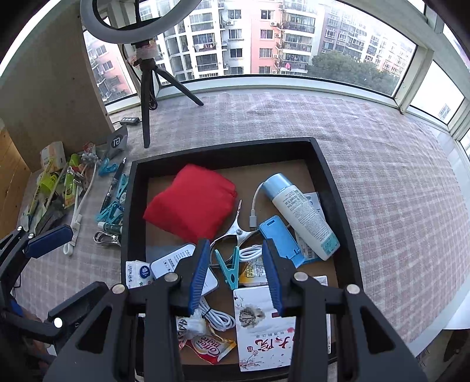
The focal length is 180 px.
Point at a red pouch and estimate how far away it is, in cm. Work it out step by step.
Position in the image: (188, 209)
Opposite edges: (165, 188), (225, 219)
Apparent size = sqrt((225 - 165)^2 + (219 - 188)^2) = 68 px
True size ≈ 9.3 cm
Depth = focal length * true size / apparent size = 180 * 9.3 / 68 = 24.6 cm
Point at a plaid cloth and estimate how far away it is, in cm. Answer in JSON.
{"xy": [382, 176], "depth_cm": 29.8}
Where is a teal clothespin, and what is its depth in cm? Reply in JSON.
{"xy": [235, 269], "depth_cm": 20.7}
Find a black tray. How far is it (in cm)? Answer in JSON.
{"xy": [223, 150], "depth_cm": 27.8}
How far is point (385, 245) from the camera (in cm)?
23.6
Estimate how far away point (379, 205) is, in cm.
27.0
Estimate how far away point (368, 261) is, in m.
0.23
